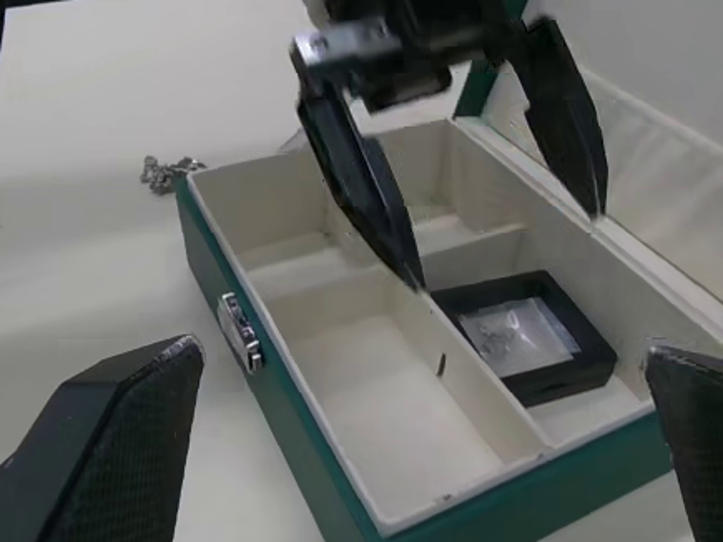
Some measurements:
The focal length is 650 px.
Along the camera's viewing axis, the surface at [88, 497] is 0.061 meters out.
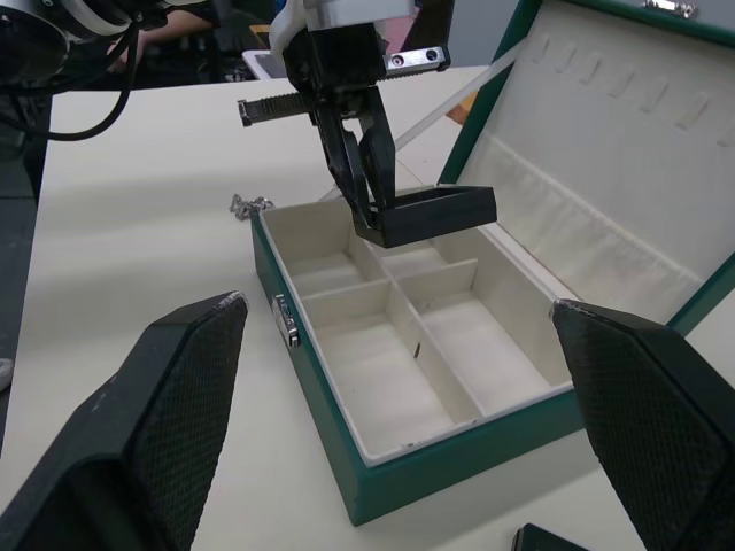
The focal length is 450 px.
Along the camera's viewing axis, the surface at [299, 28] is 0.230 meters out.
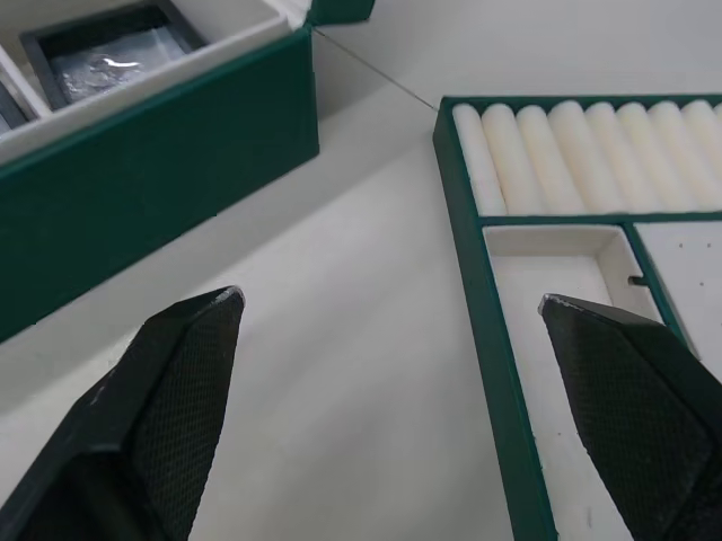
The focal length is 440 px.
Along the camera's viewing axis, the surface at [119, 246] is 0.155 meters out.
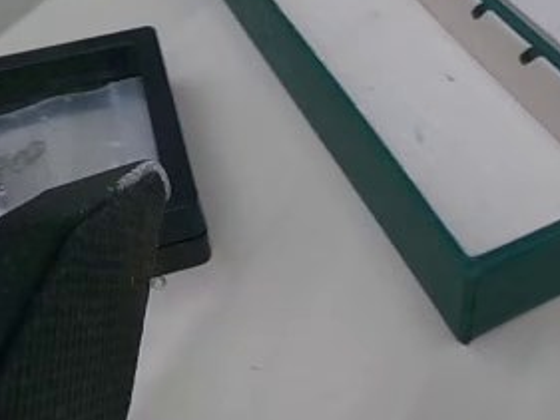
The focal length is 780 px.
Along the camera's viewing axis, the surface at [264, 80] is 0.225 meters out.
